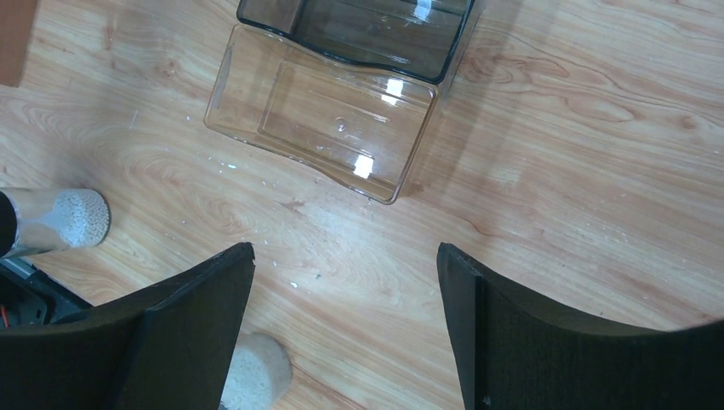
Camera-to-point at [549, 301] range?
Answer: About 8.6 centimetres.
Give the depth of the point at [55, 35] relative to the camera.
Answer: About 41.3 centimetres.
Guess how far the point at [545, 249] is from the lens.
Answer: About 26.9 centimetres.
Depth estimate for the point at [425, 158], please.
Answer: About 29.4 centimetres.
Say the depth of the point at [626, 95].
Answer: About 25.1 centimetres.
What depth does the camera see the point at [118, 174] at?
Answer: About 39.1 centimetres.
